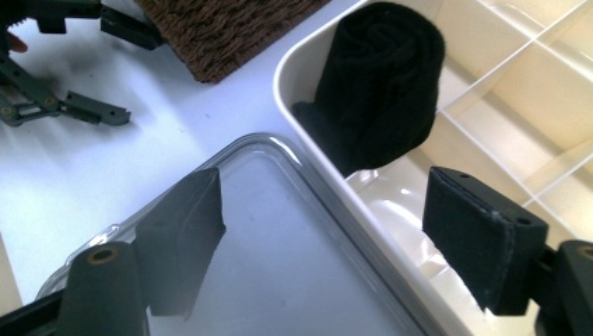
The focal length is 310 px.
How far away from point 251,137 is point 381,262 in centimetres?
11.7

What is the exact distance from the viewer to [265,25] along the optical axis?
0.725 ft

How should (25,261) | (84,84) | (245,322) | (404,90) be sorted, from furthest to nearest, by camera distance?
(84,84)
(25,261)
(245,322)
(404,90)

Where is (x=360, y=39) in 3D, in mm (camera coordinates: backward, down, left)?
(-146, -62, -31)

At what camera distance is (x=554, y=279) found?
0.060m

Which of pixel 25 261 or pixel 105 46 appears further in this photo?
pixel 105 46

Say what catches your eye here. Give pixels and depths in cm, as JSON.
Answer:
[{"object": "box wall", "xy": [319, 160], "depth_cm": 12.5}, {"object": "sock", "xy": [378, 84], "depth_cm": 13.0}]

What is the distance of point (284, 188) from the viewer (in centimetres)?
20.1

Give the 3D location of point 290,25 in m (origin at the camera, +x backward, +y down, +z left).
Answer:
(-0.234, -0.109, 0.005)

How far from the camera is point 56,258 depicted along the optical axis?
8.31 inches

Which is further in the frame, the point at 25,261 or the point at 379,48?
the point at 25,261

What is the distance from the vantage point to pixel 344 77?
0.139 metres

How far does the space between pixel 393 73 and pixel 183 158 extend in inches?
6.18

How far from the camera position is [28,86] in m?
0.195

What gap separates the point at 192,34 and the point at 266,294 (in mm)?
168

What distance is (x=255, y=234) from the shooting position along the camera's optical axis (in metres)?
0.195

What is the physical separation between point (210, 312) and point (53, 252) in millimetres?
126

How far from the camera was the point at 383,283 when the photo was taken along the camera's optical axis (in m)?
0.175
